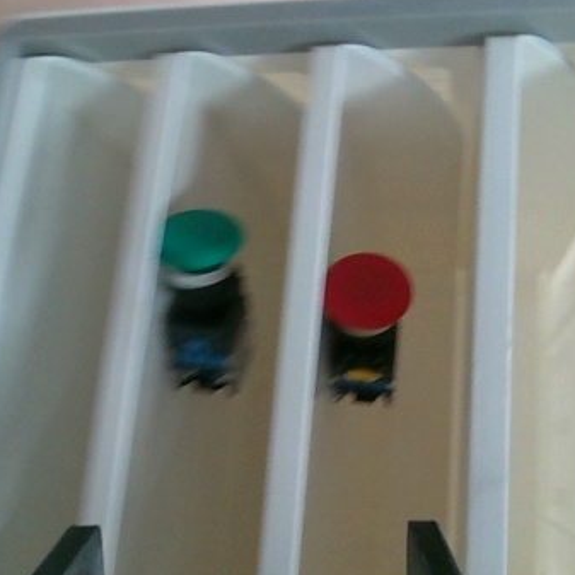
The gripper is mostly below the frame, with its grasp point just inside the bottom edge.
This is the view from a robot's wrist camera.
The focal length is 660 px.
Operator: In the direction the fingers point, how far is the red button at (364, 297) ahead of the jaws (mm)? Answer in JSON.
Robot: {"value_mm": 109}
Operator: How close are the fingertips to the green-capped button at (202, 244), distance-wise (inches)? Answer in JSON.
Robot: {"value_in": 5.2}
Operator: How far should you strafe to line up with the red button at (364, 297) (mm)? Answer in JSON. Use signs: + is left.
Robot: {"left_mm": -37}
